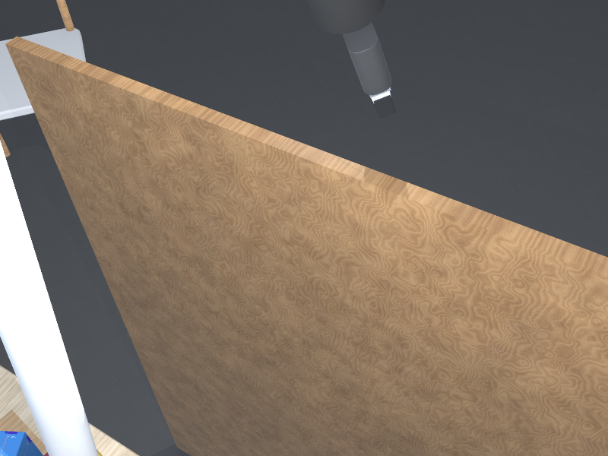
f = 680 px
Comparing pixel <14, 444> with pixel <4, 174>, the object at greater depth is pixel <14, 444>.
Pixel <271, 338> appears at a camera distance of 1046 millimeters.
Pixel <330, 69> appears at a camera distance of 2905 millimeters.
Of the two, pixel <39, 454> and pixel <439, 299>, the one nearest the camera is pixel <439, 299>.
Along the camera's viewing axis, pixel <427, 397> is 908 millimeters out.
